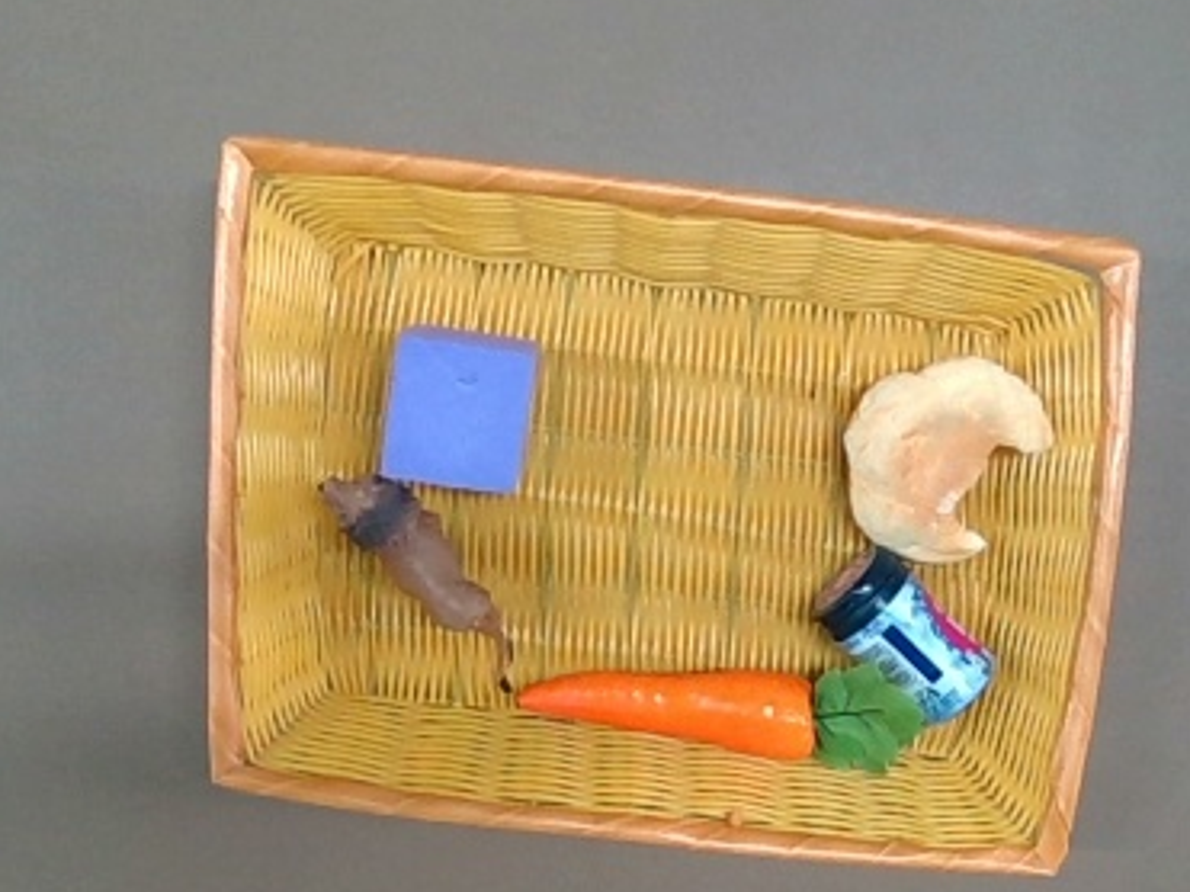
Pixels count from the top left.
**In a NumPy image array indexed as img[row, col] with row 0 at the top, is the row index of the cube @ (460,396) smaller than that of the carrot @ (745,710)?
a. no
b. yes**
b

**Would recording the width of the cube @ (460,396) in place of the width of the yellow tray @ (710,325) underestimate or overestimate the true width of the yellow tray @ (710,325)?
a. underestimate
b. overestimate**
a

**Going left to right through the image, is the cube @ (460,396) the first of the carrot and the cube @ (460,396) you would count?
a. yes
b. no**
a

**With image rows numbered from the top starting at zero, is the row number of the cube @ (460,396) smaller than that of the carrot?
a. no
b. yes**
b

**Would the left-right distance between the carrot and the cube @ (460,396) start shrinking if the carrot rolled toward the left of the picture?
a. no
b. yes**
b

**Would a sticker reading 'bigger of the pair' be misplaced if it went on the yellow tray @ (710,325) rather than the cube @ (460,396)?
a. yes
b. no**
b

